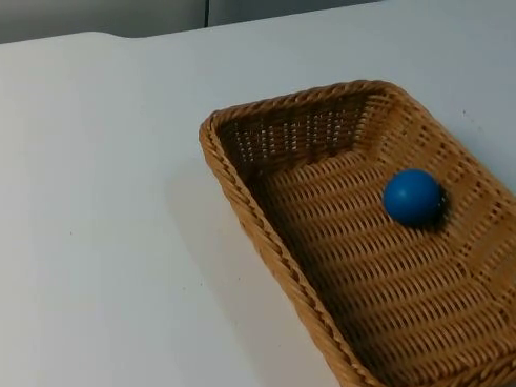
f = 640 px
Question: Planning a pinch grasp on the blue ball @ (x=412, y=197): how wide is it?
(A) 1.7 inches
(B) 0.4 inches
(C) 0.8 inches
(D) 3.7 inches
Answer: A

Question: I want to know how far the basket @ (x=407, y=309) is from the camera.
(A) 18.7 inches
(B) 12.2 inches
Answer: A

